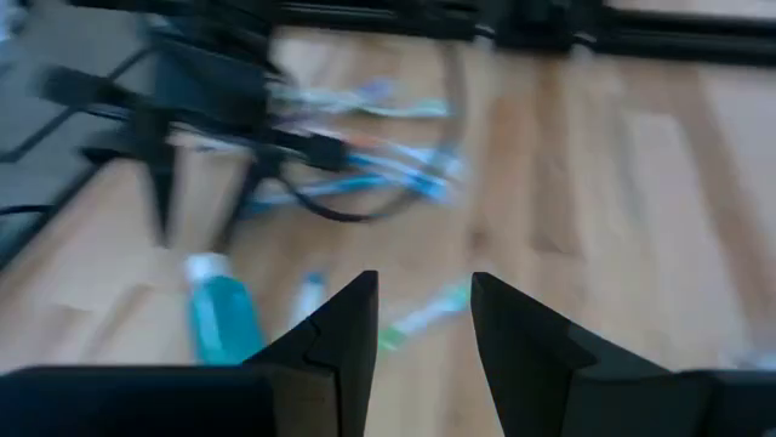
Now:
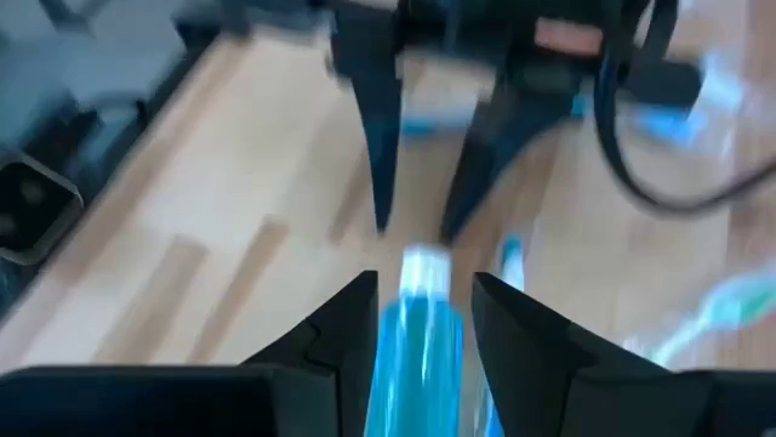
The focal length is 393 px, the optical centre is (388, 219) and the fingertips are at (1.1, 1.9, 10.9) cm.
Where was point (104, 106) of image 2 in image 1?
[6, 212]
